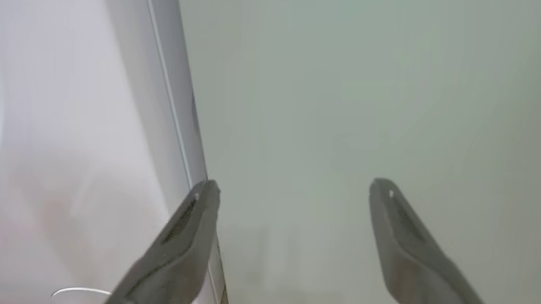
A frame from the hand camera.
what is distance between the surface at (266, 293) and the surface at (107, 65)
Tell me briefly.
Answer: As the crow flies, the surface at (266, 293) to the surface at (107, 65) is 28.3 centimetres.
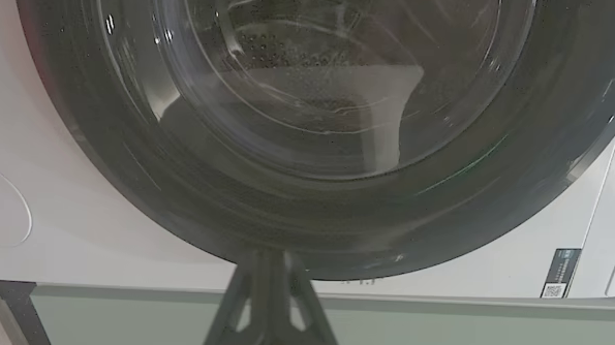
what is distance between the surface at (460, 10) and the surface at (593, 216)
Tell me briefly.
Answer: As the crow flies, the surface at (460, 10) to the surface at (593, 216) is 24.4 centimetres.
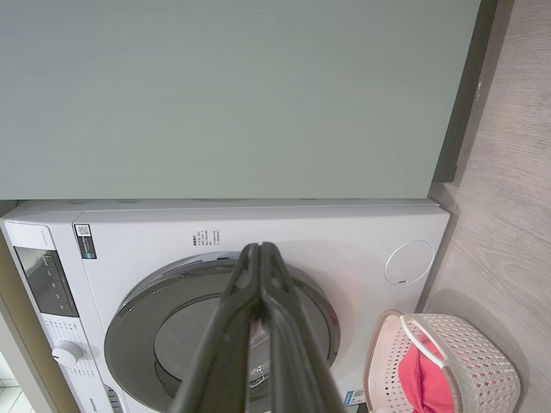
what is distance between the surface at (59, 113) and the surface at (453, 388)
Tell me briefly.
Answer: As the crow flies, the surface at (59, 113) to the surface at (453, 388) is 71.7 centimetres.
